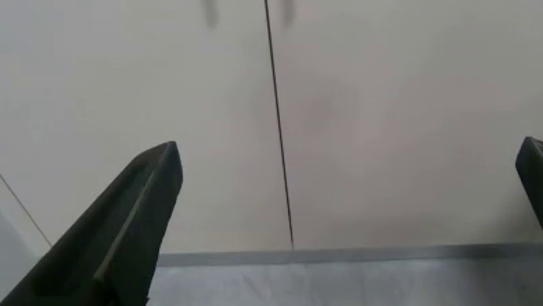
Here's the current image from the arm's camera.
<question>Give the 3D distance separating pixel (176, 74) and pixel (308, 276). [centimeters]</question>
<answer>44 cm</answer>
<question>distance pixel (237, 265) and pixel (146, 0)
[centimeters]</question>
<answer>50 cm</answer>
<question>More than 80 cm between the camera and pixel (176, 74)?</question>
<answer>no</answer>
<question>How far into the scene is pixel (28, 29), counting from the camera (centimeters)?</question>
<answer>49 cm</answer>
<question>What is the depth value of pixel (225, 301) (centimeters)?</question>
<answer>77 cm</answer>
<question>Need the closer of pixel (308, 276) and pixel (162, 6) to the camera.</question>
<answer>pixel (162, 6)</answer>
<question>Camera-to-pixel (237, 265) range (centimeters)?</question>
<answer>81 cm</answer>
